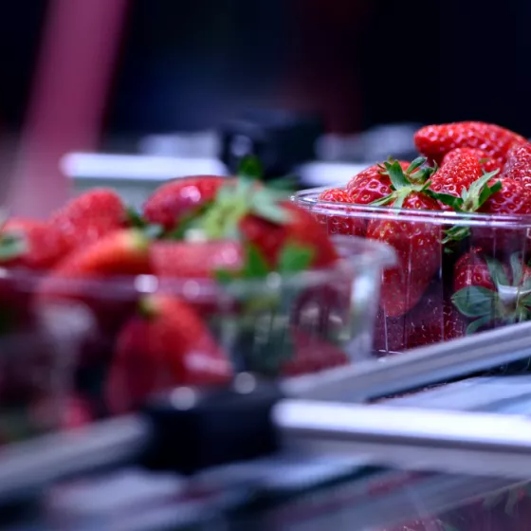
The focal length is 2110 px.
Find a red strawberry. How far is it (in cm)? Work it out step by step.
Position in the image: (162, 354)
Edge pixels: (105, 390), (207, 329)
Span in pixels = √((207 - 105)² + (390 - 329)²) = 119 px
Actual span ≈ 4.0 cm
Depth = focal length · actual span / span in pixels = 2110 · 4.0 / 119 = 70.9 cm
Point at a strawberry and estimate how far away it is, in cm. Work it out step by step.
Position in the image: (408, 237)
Edge pixels: (404, 313), (413, 161)
Span in pixels = √((413 - 404)² + (313 - 161)²) = 152 px
Actual span ≈ 6.6 cm
Depth = focal length · actual span / span in pixels = 2110 · 6.6 / 152 = 91.6 cm
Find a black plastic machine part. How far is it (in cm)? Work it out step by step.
Position in the image: (210, 428)
Edge pixels: (146, 445), (270, 413)
Span in pixels = √((270 - 146)² + (445 - 413)²) = 128 px
Actual span ≈ 4.1 cm
Depth = focal length · actual span / span in pixels = 2110 · 4.1 / 128 = 67.6 cm
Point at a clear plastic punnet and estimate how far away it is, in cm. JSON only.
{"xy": [496, 265], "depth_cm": 91.3}
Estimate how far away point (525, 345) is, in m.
0.840
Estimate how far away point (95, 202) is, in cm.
78.8
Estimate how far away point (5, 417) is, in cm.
68.5
